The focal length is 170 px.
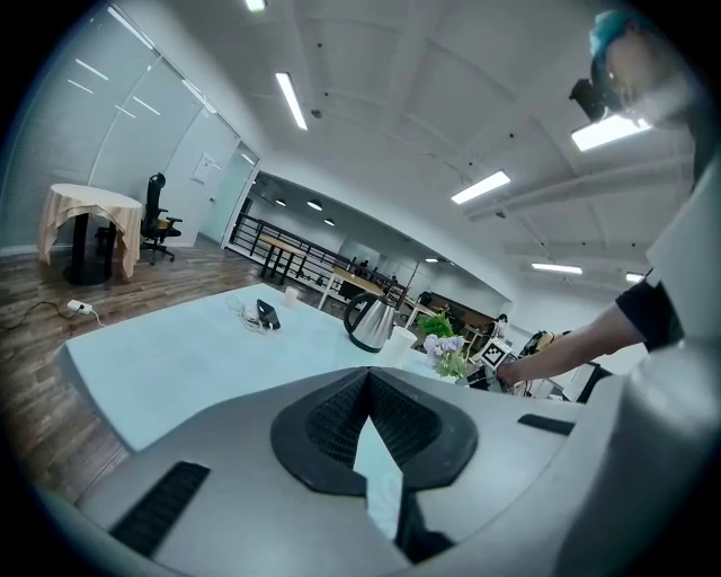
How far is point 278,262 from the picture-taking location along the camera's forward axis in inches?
134.34

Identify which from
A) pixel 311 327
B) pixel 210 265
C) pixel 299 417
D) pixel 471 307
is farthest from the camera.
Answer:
pixel 471 307

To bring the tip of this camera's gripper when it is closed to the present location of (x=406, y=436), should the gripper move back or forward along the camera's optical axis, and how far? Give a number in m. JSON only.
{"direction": "back", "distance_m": 0.041}

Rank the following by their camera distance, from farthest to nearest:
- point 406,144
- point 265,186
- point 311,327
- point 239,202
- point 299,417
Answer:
point 265,186 → point 239,202 → point 406,144 → point 311,327 → point 299,417

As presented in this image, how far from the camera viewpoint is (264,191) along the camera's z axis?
4257 mm

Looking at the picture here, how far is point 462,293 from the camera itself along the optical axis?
5.109 meters

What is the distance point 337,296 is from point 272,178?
371.9 cm

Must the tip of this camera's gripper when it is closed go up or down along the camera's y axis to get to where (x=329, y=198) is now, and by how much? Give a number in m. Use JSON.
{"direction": "up", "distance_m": 2.129}

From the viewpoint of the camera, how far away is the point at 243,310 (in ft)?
1.547

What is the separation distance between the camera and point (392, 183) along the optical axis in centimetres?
356.6

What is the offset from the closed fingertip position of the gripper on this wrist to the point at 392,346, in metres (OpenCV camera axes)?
(0.056, 0.081, 0.259)

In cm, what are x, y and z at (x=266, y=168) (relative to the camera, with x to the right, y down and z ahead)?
(-243.3, -295.1, 339.1)

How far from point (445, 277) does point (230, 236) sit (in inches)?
245.23

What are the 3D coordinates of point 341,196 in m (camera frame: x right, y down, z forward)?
(-0.518, -2.094, 3.660)

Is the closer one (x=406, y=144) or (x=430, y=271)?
(x=406, y=144)

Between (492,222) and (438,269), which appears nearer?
(492,222)

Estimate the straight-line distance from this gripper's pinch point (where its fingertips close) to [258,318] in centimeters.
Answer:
48.0

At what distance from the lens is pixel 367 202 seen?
3702 mm

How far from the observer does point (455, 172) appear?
2986mm

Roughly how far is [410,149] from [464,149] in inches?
45.52

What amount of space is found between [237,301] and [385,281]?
12.998 ft

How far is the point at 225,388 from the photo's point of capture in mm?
230

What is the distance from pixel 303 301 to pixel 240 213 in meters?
3.180

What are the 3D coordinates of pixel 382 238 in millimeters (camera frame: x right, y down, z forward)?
(518, -1389, 4746)

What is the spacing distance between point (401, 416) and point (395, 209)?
4.192 m

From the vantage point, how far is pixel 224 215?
3365 millimetres

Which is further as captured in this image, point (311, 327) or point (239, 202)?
point (239, 202)
